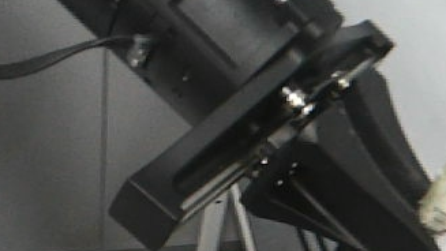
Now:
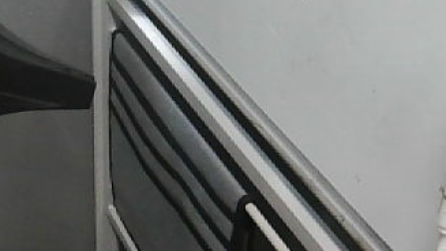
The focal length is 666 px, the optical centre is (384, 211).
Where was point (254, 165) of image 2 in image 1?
hidden
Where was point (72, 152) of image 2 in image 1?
hidden
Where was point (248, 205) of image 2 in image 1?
hidden
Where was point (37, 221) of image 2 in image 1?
hidden
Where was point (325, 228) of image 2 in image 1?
out of view
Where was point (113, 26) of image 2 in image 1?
out of view
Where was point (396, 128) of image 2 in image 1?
out of view
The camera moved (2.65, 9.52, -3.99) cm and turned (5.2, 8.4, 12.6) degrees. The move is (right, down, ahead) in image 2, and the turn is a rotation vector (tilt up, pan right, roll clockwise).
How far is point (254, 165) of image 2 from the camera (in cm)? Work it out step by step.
Match in image 1: hidden, so can't triangulate
Estimated depth ~ 61.0 cm
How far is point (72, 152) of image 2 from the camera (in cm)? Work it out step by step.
Match in image 1: hidden, so can't triangulate
Estimated depth ~ 102.5 cm
